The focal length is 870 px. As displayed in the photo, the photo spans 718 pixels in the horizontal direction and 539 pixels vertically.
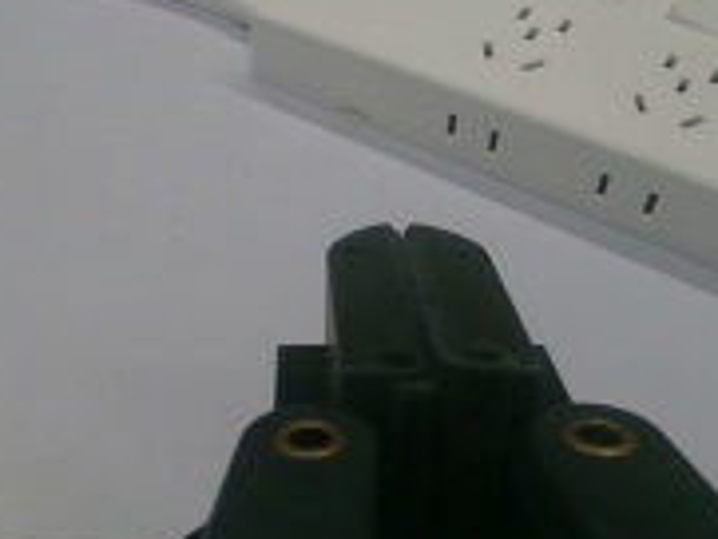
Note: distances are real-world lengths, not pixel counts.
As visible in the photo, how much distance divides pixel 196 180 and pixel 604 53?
11.8 centimetres

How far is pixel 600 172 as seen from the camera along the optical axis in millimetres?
222

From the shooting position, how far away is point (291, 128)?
25.2 cm

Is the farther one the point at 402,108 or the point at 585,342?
the point at 402,108

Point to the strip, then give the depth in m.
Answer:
(676, 105), 0.226 m

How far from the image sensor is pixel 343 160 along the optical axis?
0.243 meters

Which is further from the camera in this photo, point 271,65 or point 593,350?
point 271,65

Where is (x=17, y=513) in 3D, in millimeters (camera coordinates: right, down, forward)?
(-67, 48, 167)

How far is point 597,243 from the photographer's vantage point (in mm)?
226

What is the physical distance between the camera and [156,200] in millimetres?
228

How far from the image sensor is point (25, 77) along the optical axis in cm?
26.3

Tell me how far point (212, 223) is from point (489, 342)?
0.491 ft

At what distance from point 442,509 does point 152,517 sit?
0.103 metres

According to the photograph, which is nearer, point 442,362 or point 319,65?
point 442,362

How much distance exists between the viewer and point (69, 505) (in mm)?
169

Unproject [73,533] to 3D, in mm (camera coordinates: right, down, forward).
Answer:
(-55, 51, 165)

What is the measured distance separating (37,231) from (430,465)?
16.7cm

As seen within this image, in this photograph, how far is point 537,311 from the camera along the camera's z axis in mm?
210
